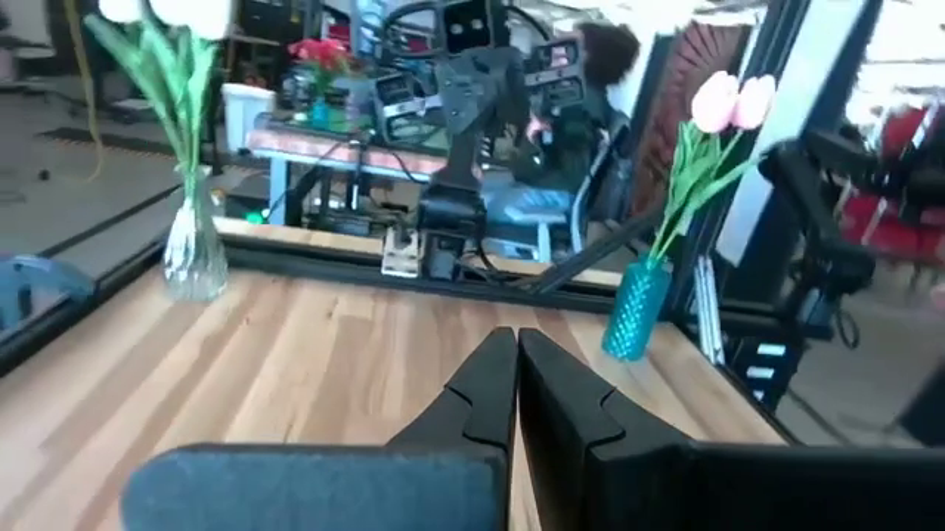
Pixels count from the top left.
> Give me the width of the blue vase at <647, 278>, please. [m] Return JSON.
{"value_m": 0.054}
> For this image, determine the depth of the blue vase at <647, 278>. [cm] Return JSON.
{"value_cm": 56.8}
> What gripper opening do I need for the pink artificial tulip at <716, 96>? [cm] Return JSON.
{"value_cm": 3.8}
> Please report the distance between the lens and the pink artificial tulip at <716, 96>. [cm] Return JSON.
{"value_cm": 44.7}
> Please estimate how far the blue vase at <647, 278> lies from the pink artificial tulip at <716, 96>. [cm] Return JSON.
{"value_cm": 21.3}
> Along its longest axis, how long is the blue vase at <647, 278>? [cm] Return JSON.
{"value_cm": 13.3}
